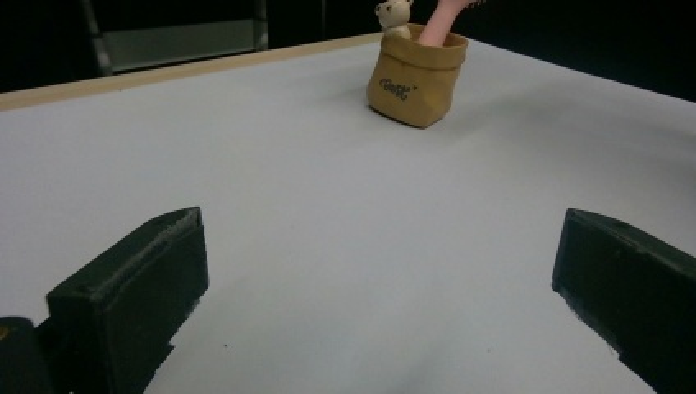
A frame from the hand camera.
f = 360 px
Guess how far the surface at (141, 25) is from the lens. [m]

Somewhere near 1.499 m.

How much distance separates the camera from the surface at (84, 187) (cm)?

About 22.3 cm from the camera.

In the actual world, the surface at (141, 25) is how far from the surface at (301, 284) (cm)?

Estimated: 174.4 cm.

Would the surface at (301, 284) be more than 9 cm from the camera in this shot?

yes

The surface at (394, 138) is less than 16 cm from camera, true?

no

